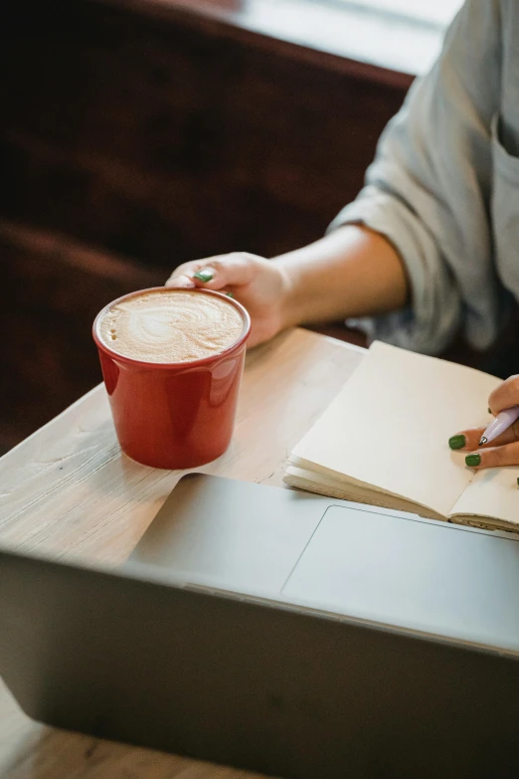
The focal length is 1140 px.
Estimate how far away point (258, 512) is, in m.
0.671
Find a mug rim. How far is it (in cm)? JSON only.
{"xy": [171, 364], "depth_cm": 65.1}
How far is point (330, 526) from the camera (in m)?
0.656
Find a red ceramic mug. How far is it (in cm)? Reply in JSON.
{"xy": [174, 399], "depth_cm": 66.9}
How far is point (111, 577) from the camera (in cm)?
49.2
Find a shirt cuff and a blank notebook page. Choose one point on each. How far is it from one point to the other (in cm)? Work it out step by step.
Shirt cuff: pixel (421, 273), depth ≈ 96.2 cm
Blank notebook page: pixel (402, 427), depth ≈ 75.3 cm
Offset in the image plane ≈ 13.0 cm
Depth offset = 96.2 − 75.3 = 20.9 cm
Distance = √(offset in the image plane² + depth offset²) = √(13.0² + 20.9²) = 24.6 cm
